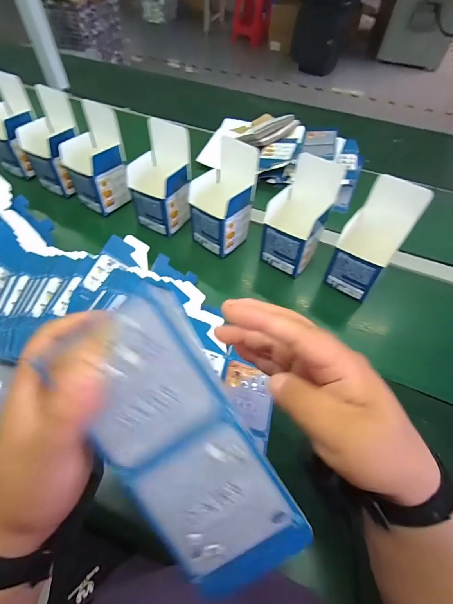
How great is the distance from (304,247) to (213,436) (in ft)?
1.337

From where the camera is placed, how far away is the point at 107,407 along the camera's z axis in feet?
0.585

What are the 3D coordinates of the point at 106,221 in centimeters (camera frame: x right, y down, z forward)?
(-25.7, -17.2, 65.2)

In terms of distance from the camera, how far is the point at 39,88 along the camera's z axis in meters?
0.605

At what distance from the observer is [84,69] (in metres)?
0.905

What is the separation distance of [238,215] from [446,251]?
2.436 ft

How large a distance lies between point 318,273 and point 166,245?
1.037 ft

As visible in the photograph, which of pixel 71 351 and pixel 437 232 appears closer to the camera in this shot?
pixel 71 351

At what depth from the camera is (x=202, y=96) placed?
842 mm

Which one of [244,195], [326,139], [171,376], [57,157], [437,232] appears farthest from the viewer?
[437,232]

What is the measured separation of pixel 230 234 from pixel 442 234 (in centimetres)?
73.5

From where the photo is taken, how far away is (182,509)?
0.186 meters

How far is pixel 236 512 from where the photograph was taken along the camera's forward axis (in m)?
0.184

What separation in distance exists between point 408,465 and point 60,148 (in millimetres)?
722

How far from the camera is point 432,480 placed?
0.641ft

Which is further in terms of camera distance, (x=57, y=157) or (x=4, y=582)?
(x=57, y=157)

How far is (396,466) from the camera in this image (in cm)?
19.0

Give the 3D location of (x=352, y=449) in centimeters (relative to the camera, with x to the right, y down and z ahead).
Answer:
(7.7, 9.0, 18.6)

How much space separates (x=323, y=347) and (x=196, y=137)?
70.8 centimetres

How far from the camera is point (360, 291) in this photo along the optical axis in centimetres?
52.7

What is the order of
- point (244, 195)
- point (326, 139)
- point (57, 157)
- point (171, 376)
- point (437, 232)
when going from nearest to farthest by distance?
1. point (171, 376)
2. point (244, 195)
3. point (57, 157)
4. point (326, 139)
5. point (437, 232)

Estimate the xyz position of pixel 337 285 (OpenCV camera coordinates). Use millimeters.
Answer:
(200, -30, 553)
